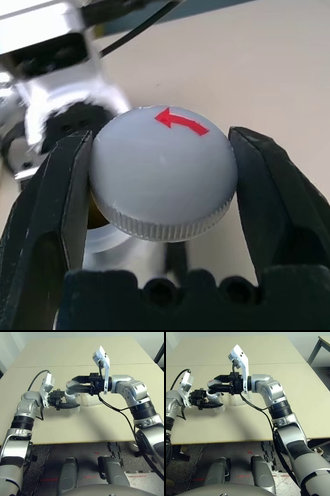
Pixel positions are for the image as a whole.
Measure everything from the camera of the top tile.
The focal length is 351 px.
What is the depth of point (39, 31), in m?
0.173
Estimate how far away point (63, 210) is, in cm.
8.2
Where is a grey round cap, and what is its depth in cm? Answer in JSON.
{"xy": [163, 172], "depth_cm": 10.8}
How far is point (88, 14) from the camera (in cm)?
18.2
